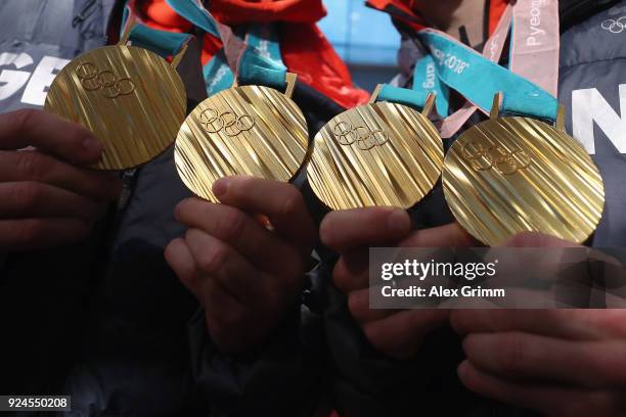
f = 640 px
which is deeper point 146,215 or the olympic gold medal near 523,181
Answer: point 146,215
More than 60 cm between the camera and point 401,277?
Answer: no
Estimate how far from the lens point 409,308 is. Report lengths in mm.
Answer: around 357 mm
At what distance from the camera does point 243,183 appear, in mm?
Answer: around 369 mm
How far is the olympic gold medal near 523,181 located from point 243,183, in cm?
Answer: around 16.0 cm
